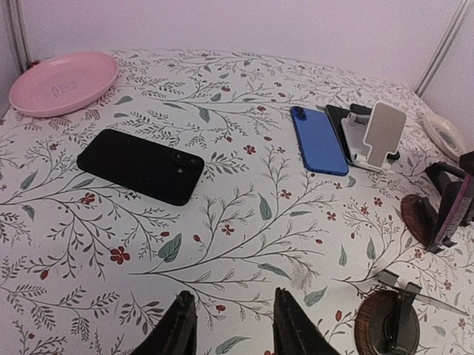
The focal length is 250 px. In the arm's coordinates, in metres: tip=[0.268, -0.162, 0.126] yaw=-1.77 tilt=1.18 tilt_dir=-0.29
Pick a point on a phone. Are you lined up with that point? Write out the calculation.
Phone: at (164, 173)
Where the gripper would land if lowered straight down: (205, 330)
Offset right in the picture ~ -0.056 m
Offset up in the picture ~ 0.158 m
Picture right, in the arm's axes = (cos(yaw), sin(yaw)) = (cos(-1.77), sin(-1.77)) = (-0.198, -0.980)
Picture up, in the arm's axes = (-sin(yaw), cos(yaw)) = (0.980, -0.198)
Move = offset right * picture right + offset up * picture up = -0.056 * (-0.198, -0.980) + 0.158 * (0.980, -0.198) = (0.166, 0.024) m
Target = tip + move = (0.268, -0.162) + (0.166, 0.024) = (0.434, -0.138) m
Distance to move = sqrt(0.166**2 + 0.024**2) = 0.168 m
Lined up (within 0.02 m)? 0.168 >= 0.02, so no
